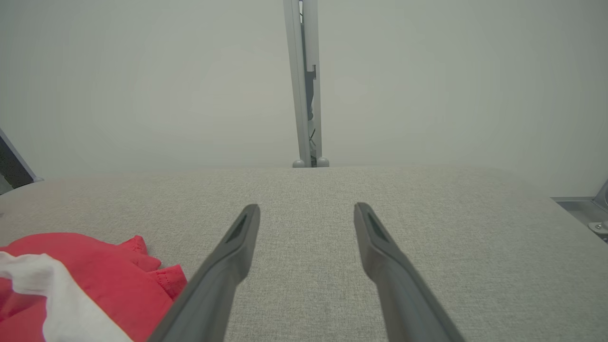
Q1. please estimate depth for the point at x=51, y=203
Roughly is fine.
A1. 39 cm

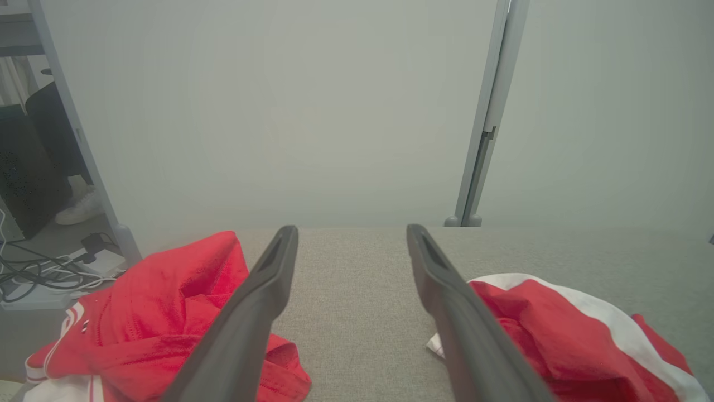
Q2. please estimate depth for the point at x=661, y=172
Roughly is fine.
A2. 79 cm

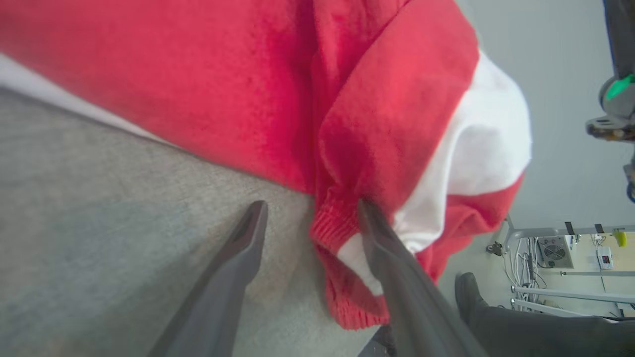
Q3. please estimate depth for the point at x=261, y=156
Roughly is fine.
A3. 11 cm

